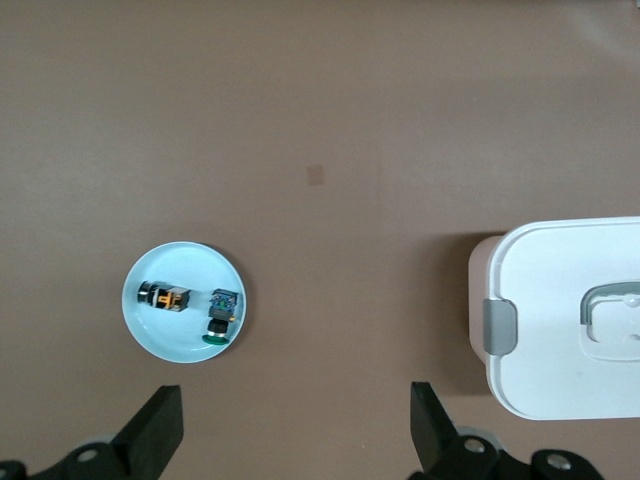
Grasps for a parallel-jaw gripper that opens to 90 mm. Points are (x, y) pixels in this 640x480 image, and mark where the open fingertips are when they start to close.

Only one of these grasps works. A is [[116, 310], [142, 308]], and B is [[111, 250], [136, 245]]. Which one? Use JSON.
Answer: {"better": "A", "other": "misses"}

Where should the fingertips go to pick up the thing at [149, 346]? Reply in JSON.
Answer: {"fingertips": [[202, 327], [221, 357]]}

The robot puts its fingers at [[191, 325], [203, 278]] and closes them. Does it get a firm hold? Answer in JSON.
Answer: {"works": false, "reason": "misses"}

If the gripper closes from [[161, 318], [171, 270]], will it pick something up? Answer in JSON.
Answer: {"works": true}

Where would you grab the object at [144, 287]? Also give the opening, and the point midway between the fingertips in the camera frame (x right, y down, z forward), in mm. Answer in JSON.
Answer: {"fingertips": [[163, 311], [168, 278]], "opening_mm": 51, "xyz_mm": [-239, 77, 589]}

